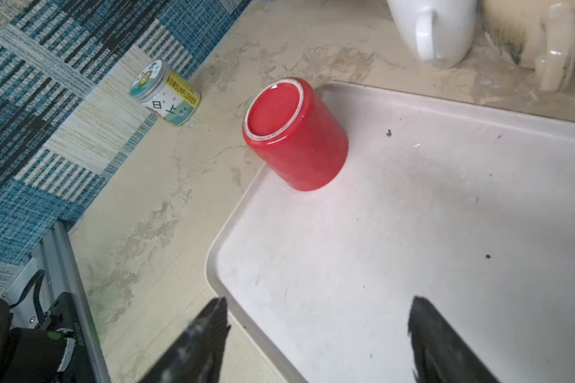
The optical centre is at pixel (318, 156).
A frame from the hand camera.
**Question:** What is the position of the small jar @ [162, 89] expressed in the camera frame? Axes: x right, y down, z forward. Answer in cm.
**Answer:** (-27.0, -10.4, 49.9)

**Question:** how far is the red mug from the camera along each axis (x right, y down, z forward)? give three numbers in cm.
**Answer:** (-2.3, -1.9, 26.6)

